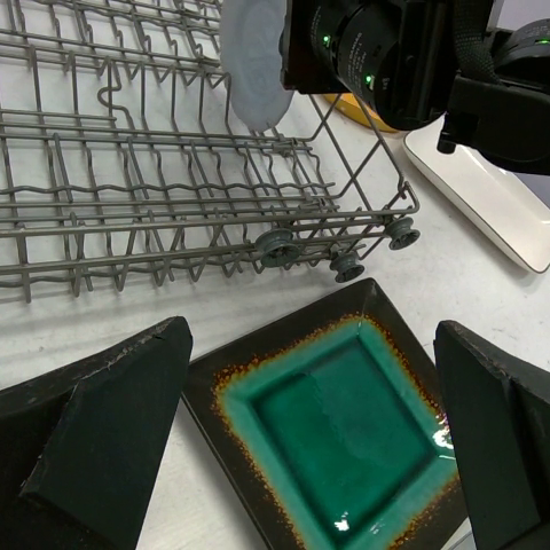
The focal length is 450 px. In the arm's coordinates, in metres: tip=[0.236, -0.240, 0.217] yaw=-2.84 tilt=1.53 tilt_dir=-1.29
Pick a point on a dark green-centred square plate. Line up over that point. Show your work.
Dark green-centred square plate: at (317, 413)
Going straight down, the gripper lands at: (176, 468)
Gap right in the picture ≈ 0.096 m
Gap up in the picture ≈ 0.050 m
Picture right, in the arm's axes = (cos(yaw), sin(yaw)) = (cos(-2.84), sin(-2.84)) = (-0.955, -0.297)
Picture up, in the arm's axes = (-sin(yaw), cos(yaw)) = (0.297, -0.955)
Move = gap right * picture right + gap up * picture up = 0.096 * (-0.955, -0.297) + 0.050 * (0.297, -0.955) = (-0.077, -0.076) m
Goal = tip + move = (0.236, -0.240) + (-0.077, -0.076) = (0.159, -0.316) m
Length of the move = sqrt((-0.077)^2 + (-0.076)^2) = 0.108 m
Lined up to begin with (within 0.02 m)? 0.108 >= 0.02, so no
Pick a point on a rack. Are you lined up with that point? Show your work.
Rack: at (117, 166)
Going straight down, the gripper lands at: (176, 468)
Gap right in the picture ≈ -0.102 m
Gap up in the picture ≈ 0.237 m
Picture right, in the arm's axes = (cos(yaw), sin(yaw)) = (cos(-2.84), sin(-2.84)) = (-0.955, -0.297)
Picture up, in the arm's axes = (-sin(yaw), cos(yaw)) = (0.297, -0.955)
Move = gap right * picture right + gap up * picture up = -0.102 * (-0.955, -0.297) + 0.237 * (0.297, -0.955) = (0.168, -0.196) m
Goal = tip + move = (0.236, -0.240) + (0.168, -0.196) = (0.404, -0.436) m
Length of the move = sqrt(0.168^2 + (-0.196)^2) = 0.258 m
Lined up (within 0.02 m)? 0.258 >= 0.02, so no
